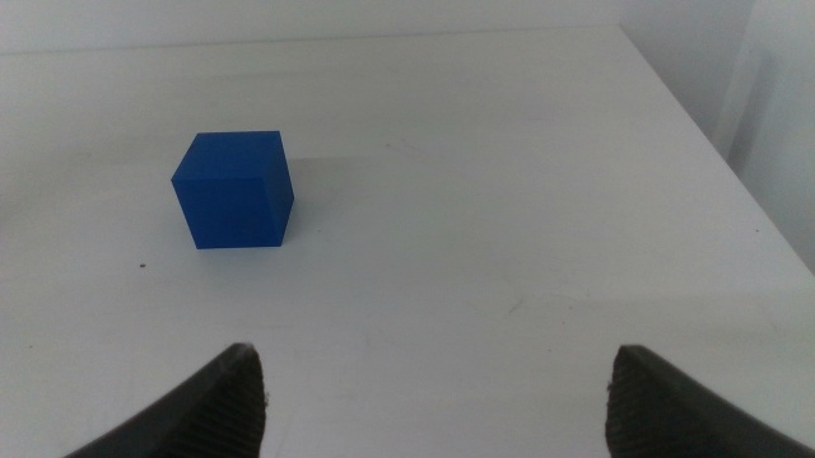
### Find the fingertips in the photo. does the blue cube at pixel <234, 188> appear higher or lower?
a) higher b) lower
a)

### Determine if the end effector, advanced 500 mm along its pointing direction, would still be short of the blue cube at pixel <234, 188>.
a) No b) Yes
a)

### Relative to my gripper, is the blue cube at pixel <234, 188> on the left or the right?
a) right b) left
b)

